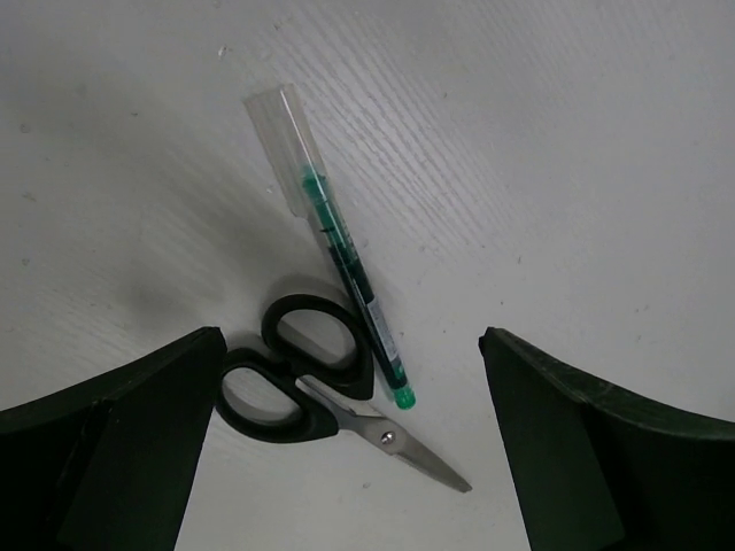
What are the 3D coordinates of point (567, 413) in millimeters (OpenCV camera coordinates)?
(36, 24, 82)

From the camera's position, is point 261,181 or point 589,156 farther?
point 589,156

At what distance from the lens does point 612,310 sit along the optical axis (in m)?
0.235

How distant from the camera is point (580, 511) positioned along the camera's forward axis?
0.078 m

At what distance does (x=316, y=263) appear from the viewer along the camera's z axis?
0.567 ft

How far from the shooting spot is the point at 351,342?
7.43 inches

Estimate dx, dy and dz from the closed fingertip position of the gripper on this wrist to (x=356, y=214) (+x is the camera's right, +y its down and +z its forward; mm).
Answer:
(0, -42, 22)

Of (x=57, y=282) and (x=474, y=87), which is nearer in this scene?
(x=57, y=282)

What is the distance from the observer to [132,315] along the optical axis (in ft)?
0.516

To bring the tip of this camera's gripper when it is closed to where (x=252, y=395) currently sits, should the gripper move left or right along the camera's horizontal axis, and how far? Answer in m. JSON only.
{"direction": "left", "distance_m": 0.043}

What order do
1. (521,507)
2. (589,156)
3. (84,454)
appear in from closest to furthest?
1. (84,454)
2. (521,507)
3. (589,156)

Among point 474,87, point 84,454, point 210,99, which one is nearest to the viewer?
point 84,454

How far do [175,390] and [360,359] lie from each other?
93 mm

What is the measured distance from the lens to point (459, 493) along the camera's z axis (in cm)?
24.5

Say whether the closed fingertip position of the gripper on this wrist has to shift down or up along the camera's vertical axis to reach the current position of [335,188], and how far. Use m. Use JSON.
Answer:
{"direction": "up", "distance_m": 0.050}

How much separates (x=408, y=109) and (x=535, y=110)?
0.184ft

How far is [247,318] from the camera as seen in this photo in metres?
0.171

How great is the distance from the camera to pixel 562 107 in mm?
184

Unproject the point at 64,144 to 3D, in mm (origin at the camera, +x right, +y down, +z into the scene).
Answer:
(-92, -42, 134)

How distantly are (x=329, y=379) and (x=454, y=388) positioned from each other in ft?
0.220

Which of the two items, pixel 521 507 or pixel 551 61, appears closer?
pixel 521 507

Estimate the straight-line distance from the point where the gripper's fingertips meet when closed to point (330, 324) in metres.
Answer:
0.035

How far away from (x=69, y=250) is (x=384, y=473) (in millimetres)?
167

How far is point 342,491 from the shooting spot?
217mm

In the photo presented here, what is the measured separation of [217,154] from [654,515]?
0.146 metres

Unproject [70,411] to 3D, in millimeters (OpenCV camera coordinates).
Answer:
(-51, 22, 76)

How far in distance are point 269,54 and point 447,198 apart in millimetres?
84
